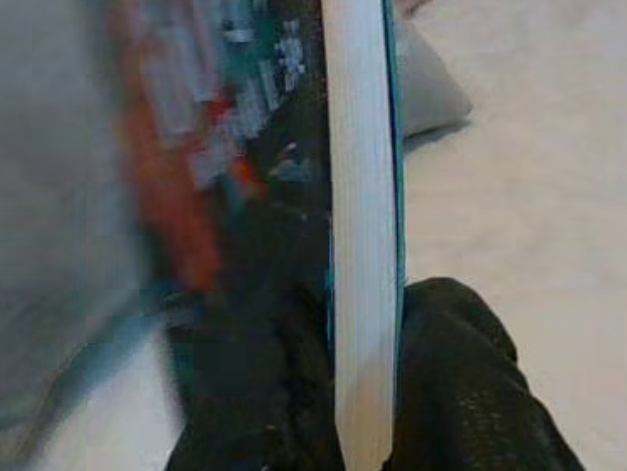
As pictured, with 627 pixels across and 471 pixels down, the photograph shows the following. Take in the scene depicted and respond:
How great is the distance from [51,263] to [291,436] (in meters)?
0.251

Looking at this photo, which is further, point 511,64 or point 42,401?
point 511,64

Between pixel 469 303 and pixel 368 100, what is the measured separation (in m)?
0.030

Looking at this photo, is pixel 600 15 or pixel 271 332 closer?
pixel 271 332

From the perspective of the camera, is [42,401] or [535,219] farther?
[535,219]

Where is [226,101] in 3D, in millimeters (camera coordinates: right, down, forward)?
(-17, -25, 130)

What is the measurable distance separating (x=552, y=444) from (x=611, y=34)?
64.7cm

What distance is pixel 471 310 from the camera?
0.088 meters

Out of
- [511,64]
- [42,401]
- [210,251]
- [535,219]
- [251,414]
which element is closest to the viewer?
[251,414]

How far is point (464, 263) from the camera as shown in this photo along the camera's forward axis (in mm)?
392

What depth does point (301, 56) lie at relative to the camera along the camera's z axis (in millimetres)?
105

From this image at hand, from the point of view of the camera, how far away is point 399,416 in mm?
76

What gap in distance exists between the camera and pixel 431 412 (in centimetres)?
7.0

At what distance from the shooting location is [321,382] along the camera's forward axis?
7.7 centimetres

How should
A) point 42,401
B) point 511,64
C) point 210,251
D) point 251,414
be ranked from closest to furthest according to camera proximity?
point 251,414, point 210,251, point 42,401, point 511,64

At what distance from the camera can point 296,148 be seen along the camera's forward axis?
0.110 m

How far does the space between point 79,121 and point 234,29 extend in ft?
0.678

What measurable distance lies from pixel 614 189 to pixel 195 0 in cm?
37.7

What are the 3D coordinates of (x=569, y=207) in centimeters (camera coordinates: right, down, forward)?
(15.8, -1.7, 42.9)

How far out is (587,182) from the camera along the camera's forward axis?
1.473 ft

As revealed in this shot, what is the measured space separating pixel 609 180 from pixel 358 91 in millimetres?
409

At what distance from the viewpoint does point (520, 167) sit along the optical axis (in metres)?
0.469

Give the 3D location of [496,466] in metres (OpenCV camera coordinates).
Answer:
(0.016, 0.021, 0.061)
